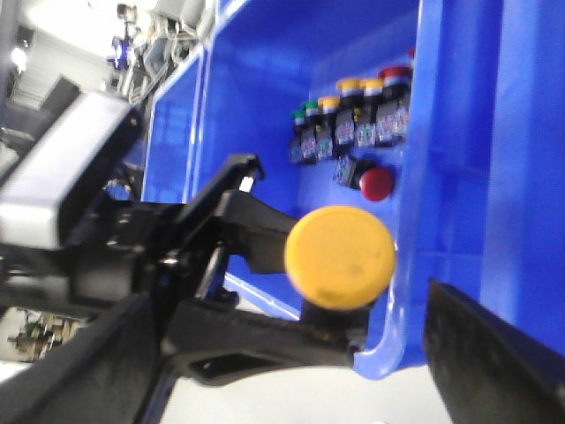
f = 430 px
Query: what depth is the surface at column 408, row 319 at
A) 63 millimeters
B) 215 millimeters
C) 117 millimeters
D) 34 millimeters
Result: B
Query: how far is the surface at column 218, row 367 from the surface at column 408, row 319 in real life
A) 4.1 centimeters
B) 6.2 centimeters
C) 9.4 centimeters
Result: C
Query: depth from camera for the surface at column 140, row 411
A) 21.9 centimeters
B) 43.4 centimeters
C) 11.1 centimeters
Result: C
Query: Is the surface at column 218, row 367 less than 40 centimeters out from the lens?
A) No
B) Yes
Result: B
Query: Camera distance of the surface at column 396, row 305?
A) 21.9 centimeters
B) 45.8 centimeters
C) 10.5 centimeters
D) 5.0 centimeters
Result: A
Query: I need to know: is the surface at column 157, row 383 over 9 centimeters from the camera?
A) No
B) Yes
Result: B
